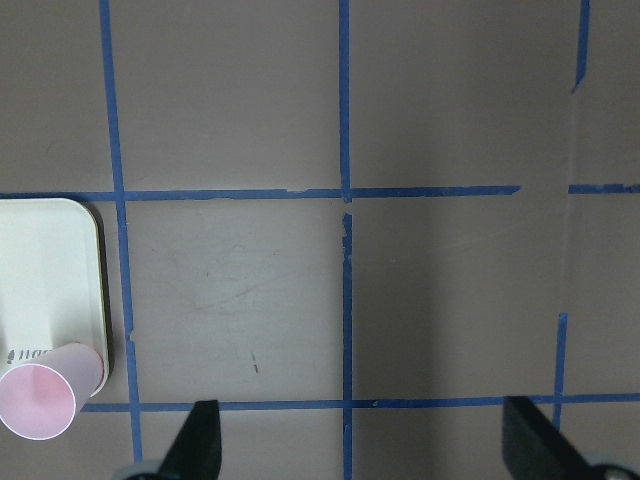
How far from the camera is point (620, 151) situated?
0.49m

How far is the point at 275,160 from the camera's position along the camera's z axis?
486 millimetres

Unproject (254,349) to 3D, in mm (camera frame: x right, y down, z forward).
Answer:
(-82, 123, 520)

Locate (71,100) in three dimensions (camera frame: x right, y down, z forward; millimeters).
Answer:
(-260, -141, 472)

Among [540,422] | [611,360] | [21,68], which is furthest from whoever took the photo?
[611,360]

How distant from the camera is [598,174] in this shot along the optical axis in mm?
493

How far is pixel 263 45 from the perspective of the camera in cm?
46.5

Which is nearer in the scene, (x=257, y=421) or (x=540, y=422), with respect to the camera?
(x=540, y=422)

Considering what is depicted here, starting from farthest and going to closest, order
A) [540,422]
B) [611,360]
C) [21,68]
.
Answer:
[611,360]
[21,68]
[540,422]

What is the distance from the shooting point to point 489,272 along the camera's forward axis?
510 mm

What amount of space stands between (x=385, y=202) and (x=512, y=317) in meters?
0.19

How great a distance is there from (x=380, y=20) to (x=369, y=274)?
0.26 metres

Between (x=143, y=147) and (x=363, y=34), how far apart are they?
0.25 m

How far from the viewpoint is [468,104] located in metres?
0.48

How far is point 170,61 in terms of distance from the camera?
1.530 feet

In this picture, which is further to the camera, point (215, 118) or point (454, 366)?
point (454, 366)

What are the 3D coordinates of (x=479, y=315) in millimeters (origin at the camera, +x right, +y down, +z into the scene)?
(168, 84, 518)

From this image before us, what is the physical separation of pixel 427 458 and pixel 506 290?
21.9cm

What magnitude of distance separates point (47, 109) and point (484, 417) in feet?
1.90

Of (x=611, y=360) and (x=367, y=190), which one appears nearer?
(x=367, y=190)

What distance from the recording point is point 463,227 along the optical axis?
0.50 metres

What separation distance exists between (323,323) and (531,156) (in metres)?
0.28

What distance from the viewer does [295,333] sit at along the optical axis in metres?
0.52
